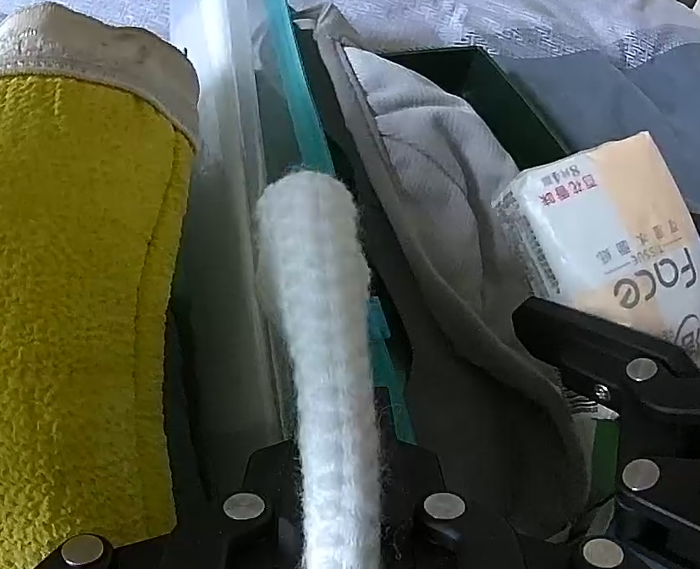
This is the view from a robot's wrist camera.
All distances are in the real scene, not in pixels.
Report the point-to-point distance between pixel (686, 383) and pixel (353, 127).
13.8 cm
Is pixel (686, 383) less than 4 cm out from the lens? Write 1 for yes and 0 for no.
0
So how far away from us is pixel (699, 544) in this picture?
6.6 cm
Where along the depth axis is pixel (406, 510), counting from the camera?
8.3 cm
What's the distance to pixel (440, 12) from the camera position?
31.0 cm
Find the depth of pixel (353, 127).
18.3 cm
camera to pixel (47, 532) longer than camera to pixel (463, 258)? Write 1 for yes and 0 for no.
0
